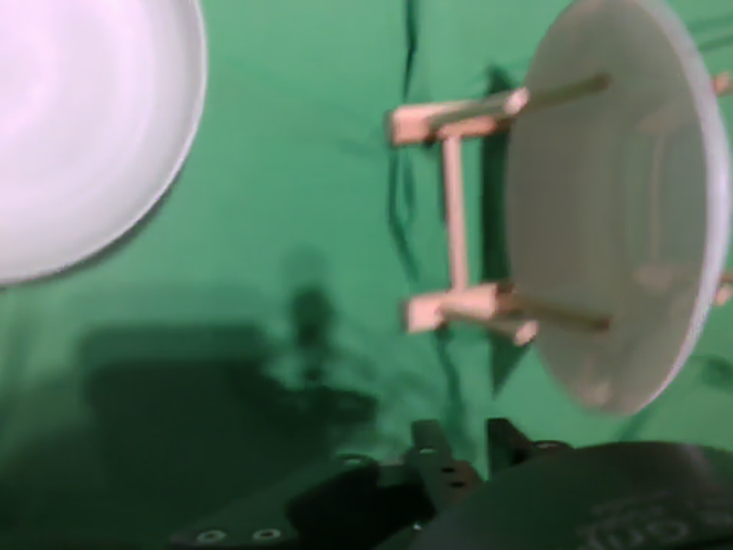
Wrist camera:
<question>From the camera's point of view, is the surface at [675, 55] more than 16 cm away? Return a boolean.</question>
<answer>true</answer>
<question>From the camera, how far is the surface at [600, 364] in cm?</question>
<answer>35.3 cm</answer>
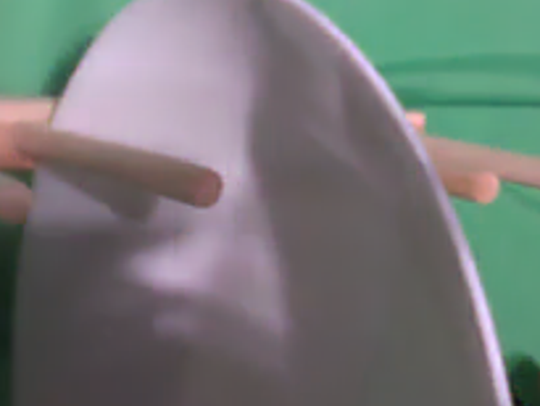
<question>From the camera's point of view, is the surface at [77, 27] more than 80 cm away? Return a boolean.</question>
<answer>false</answer>
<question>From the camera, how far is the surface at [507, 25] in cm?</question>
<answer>42.8 cm</answer>
